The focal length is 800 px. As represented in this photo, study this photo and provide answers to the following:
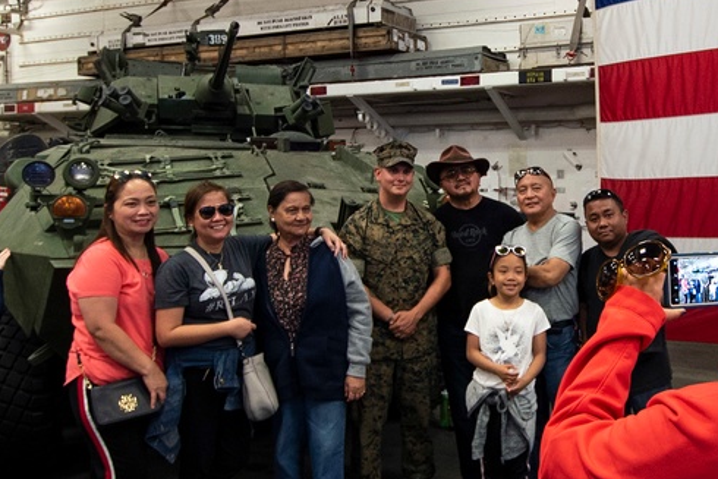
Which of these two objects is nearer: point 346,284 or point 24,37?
point 346,284

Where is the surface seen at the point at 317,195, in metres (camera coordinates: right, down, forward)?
(-0.21, -0.24, 4.42)

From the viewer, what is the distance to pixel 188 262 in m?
3.04

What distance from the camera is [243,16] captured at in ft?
34.8

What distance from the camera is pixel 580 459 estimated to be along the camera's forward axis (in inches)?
39.4

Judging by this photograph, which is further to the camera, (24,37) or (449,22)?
(24,37)

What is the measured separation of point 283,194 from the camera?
3.17 metres

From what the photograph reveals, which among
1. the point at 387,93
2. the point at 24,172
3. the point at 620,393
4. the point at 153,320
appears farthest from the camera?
the point at 387,93

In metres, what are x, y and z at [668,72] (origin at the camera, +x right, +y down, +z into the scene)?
(1.71, -0.92, 4.19)

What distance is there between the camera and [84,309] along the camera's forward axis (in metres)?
2.87

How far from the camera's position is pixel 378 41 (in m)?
8.83

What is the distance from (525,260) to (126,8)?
33.3 feet

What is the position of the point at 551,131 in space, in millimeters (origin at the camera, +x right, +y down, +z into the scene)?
(2180, -1224, 8781)

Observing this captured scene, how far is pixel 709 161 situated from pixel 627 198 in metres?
0.52

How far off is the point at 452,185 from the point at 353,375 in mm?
1032

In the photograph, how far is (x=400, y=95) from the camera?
908 centimetres

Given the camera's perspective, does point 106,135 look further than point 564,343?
Yes

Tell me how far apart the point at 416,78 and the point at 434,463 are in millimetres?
5226

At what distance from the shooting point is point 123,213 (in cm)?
299

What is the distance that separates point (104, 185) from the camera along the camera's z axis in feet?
13.3

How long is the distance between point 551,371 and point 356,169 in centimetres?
238

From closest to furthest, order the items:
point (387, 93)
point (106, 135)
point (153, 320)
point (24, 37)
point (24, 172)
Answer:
point (153, 320), point (24, 172), point (106, 135), point (387, 93), point (24, 37)

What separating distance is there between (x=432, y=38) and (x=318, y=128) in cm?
329
